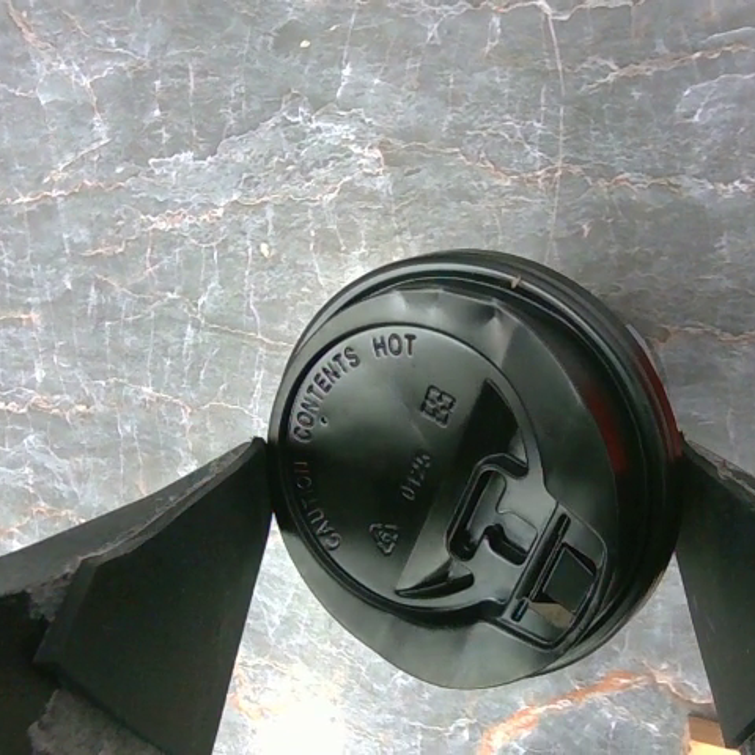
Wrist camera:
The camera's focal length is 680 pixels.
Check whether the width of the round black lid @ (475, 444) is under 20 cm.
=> yes
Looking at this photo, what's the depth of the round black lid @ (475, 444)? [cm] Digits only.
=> 12.7
